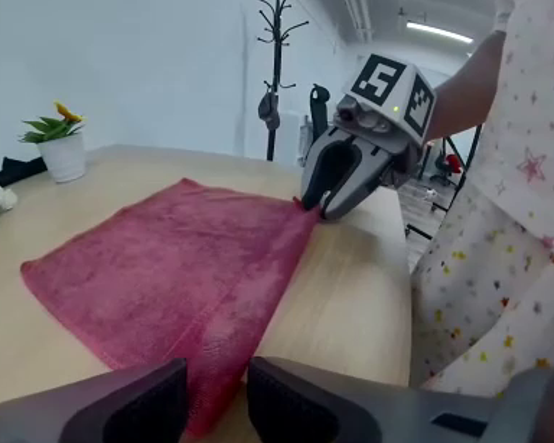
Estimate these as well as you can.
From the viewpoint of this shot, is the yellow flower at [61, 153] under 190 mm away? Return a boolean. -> false
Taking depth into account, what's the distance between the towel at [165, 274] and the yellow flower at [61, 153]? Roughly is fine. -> I'd say 420 mm.
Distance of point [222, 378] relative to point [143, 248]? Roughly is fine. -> Roughly 140 mm in a straight line.
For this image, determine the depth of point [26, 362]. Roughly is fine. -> It's about 58 mm away.
